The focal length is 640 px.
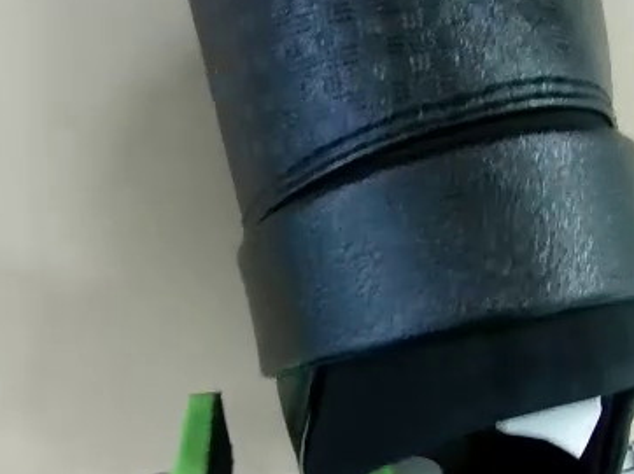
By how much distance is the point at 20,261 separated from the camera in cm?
16.6

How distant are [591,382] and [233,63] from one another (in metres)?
0.072

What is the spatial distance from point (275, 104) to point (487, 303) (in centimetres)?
4.2

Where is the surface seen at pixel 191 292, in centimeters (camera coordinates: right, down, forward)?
(-3.6, 1.6, 17.8)

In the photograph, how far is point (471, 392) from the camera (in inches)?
3.17

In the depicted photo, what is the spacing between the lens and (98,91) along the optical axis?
5.81 inches

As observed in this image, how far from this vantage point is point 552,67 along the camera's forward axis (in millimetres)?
84

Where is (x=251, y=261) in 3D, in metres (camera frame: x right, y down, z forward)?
(-0.010, 0.004, 0.102)

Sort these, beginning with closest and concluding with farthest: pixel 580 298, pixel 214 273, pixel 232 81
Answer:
pixel 580 298
pixel 232 81
pixel 214 273

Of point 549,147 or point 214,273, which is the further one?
point 214,273

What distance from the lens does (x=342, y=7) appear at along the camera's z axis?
0.085 meters

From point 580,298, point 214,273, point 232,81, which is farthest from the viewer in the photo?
point 214,273

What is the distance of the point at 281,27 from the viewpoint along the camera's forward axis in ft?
0.297

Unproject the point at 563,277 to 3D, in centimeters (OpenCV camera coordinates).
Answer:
(3.2, 0.5, 7.7)

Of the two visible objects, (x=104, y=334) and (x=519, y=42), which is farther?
(x=104, y=334)

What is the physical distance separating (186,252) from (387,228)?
101mm

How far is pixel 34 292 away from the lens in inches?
6.76

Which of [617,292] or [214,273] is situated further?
[214,273]

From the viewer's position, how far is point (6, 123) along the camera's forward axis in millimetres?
147

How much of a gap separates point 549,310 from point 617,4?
116 mm

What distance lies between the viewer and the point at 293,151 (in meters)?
0.092

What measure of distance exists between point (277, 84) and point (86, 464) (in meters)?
0.173
